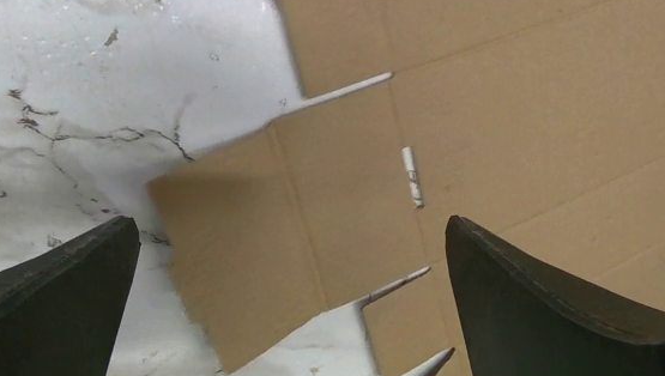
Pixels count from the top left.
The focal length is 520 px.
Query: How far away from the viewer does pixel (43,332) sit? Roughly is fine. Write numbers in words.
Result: ten centimetres
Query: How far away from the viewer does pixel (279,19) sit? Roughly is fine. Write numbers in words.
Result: nineteen centimetres
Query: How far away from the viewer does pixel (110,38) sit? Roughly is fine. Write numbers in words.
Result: seventeen centimetres
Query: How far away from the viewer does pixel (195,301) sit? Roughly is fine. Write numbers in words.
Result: twenty-one centimetres
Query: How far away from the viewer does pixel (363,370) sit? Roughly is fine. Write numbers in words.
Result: twenty-five centimetres
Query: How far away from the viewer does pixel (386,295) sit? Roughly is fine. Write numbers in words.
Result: twenty-four centimetres
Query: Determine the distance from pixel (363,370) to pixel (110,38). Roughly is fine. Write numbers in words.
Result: eighteen centimetres
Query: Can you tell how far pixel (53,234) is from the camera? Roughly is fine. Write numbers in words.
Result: eighteen centimetres
